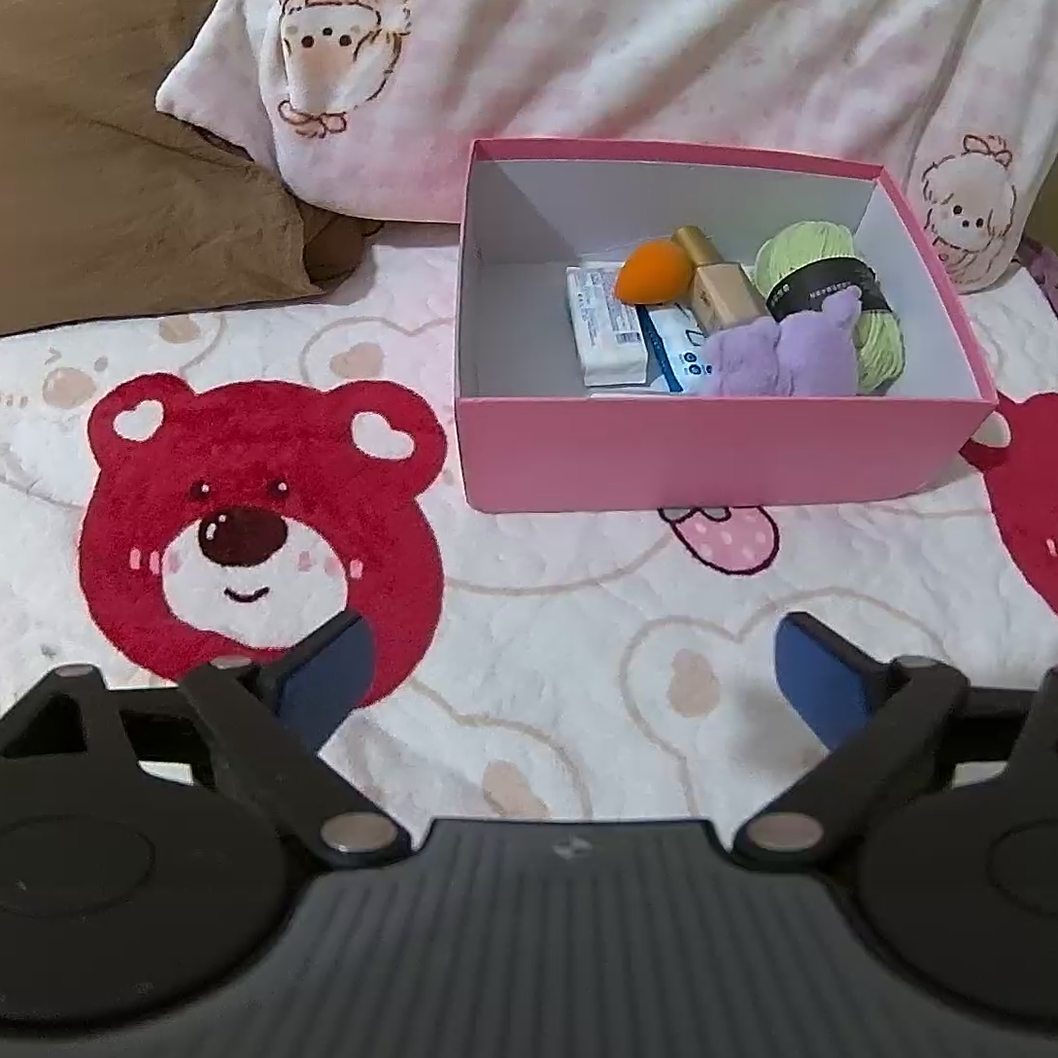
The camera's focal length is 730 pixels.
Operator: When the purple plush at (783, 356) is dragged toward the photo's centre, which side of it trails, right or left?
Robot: right
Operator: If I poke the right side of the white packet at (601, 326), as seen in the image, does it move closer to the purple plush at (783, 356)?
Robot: no
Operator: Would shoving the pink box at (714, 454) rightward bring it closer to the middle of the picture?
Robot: no
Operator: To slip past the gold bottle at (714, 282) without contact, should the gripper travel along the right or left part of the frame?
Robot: left
